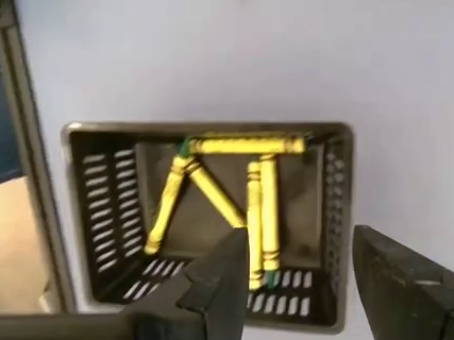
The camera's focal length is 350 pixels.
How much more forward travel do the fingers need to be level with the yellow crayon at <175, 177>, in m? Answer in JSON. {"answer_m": 0.115}
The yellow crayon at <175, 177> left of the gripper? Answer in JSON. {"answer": true}
